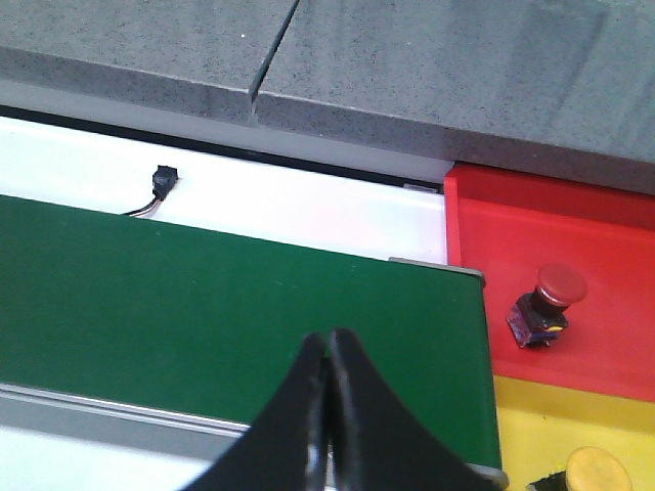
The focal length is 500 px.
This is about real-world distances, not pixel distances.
measured distance the spot at pixel (592, 216) to the spot at pixel (31, 316): 21 in
the spot at pixel (592, 216) depth beyond the spot at pixel (186, 447): 9 in
depth of the spot at pixel (374, 29): 25 in
the spot at pixel (94, 354) camera distance: 13 in
depth order the spot at pixel (31, 316) vs the spot at pixel (485, 100) - farther: the spot at pixel (485, 100)
